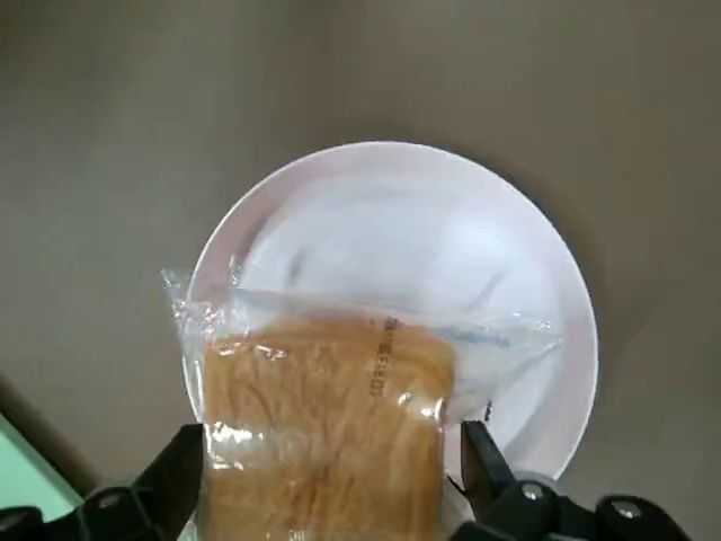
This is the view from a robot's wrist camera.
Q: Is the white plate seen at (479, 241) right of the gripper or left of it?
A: right
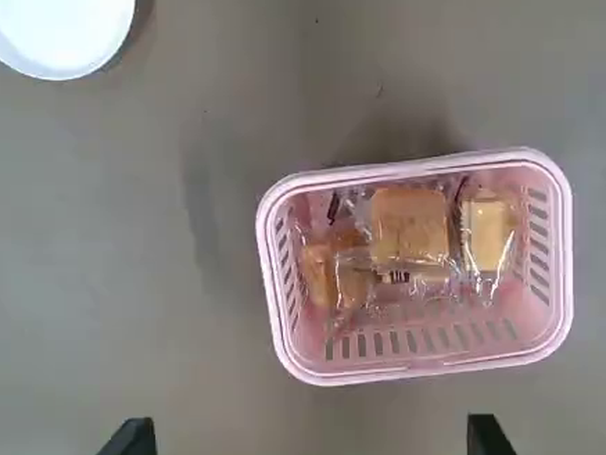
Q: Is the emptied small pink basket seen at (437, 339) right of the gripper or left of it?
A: right
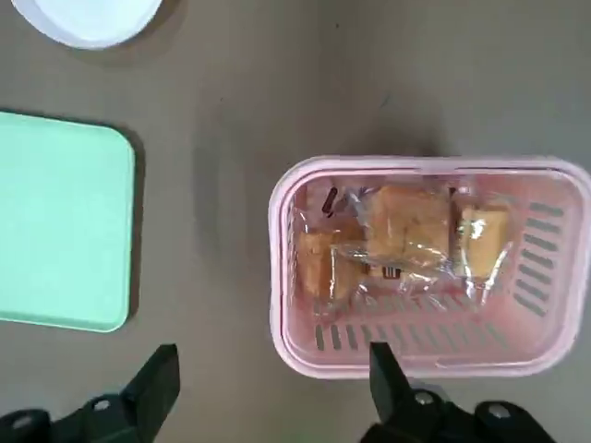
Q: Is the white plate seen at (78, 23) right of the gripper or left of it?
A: left
